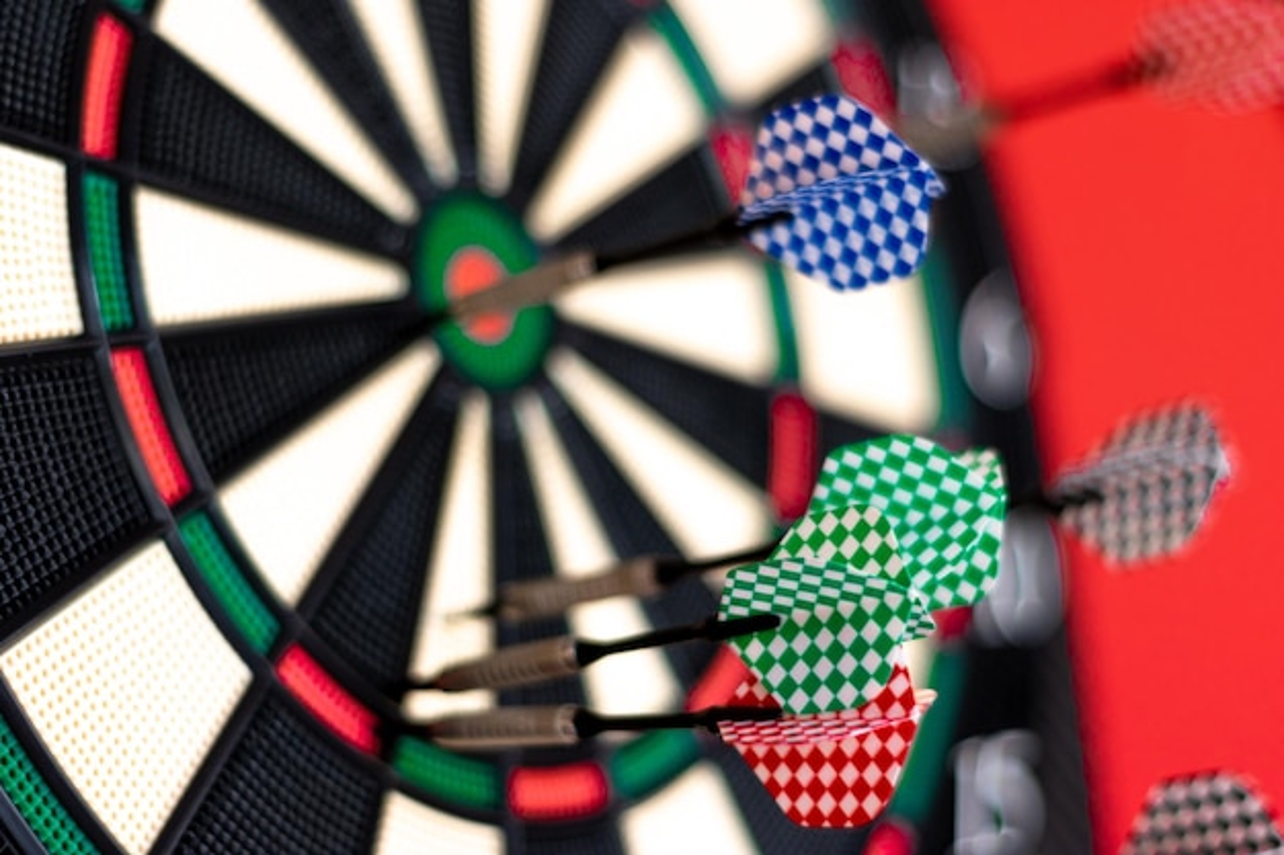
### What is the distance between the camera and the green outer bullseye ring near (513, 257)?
22.1 inches.

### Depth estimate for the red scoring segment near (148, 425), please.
18.6 inches.

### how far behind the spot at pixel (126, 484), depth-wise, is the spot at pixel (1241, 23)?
5.6 inches.

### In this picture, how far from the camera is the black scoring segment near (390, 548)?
20.4 inches.

